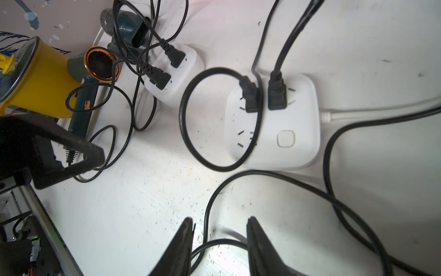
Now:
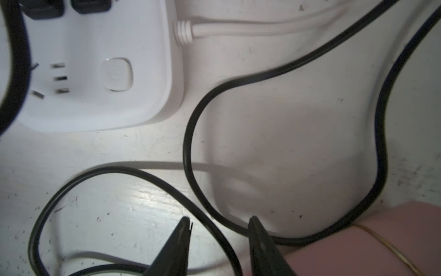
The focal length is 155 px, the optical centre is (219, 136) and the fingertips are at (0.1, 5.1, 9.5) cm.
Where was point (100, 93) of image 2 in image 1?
[275, 147]
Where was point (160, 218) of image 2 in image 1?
[291, 217]
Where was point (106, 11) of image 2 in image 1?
[283, 109]
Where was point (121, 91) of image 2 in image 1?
[288, 147]
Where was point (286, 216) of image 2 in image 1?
out of view
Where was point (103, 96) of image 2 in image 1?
[277, 149]
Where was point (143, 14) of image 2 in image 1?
[305, 108]
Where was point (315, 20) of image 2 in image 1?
out of view
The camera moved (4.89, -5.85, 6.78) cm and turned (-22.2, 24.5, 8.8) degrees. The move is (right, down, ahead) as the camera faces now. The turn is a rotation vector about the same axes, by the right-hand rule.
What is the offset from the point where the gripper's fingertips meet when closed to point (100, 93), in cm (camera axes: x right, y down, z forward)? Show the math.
Same point in image 1: (275, 147)
Lens distortion: small
Without the rotation = (275, 147) rotated by (22.2, -24.5, -8.8) degrees = (203, 82)
Parallax in x = 203 - 100 = 103 px
Pixels from centre = 203 - 219 = -16 px
Depth = (focal length × move right - pixels from centre × move ahead) / parallax = (155 × 4.89 - (-16) × 6.78) / 103 = (757.95 - (-108.48)) / 103 = 866.43 / 103 = 8.4 cm
Right of the camera = (x - centre x) × depth / focal length = (100 - 219) × 8.4 / 155 = -6.4 cm
Down from the camera = (y - centre y) × depth / focal length = (93 - 136) × 8.4 / 155 = -2.3 cm
From the fingertips = (right, down, depth) - fingertips = (-6.4, -2.3, 8.4) - (0.1, 5.1, 9.5) = (-6.5, -7.4, -1.1) cm
Would the fingertips close on that exact spot? no
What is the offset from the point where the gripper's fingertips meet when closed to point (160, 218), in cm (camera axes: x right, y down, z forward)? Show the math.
Same point in image 1: (291, 217)
Lens distortion: small
Without the rotation = (291, 217) rotated by (22.2, -24.5, -8.8) degrees = (222, 141)
Parallax in y = 141 - 218 = -77 px
Pixels from centre = 141 - 136 = 5 px
Depth = (focal length × move down - pixels from centre × move ahead) / parallax = (155 × (-5.85) - 5 × 6.78) / (-77) = (-906.75 - 33.9) / (-77) = -940.65 / (-77) = 12.2 cm
Right of the camera ≈ -4.6 cm
Down from the camera ≈ 6.0 cm
From the fingertips = (right, down, depth) - fingertips = (-4.6, 6.0, 12.2) - (0.1, 5.1, 9.5) = (-4.7, 0.9, 2.7) cm
Would the fingertips close on that exact spot? no
